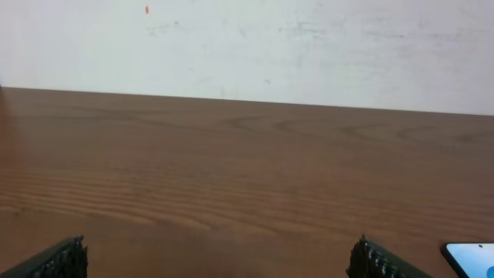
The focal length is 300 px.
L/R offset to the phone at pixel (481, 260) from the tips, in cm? Around 25.0 cm right.
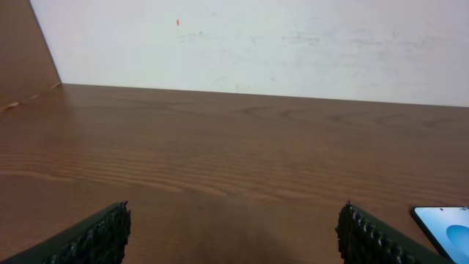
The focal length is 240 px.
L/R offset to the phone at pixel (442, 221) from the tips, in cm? Around 25.0 cm right.
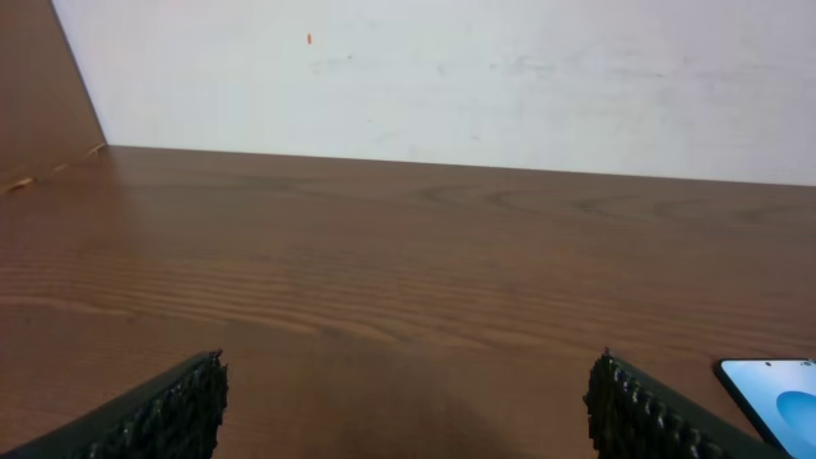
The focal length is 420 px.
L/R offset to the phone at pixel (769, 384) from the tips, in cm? Around 25.0 cm right.
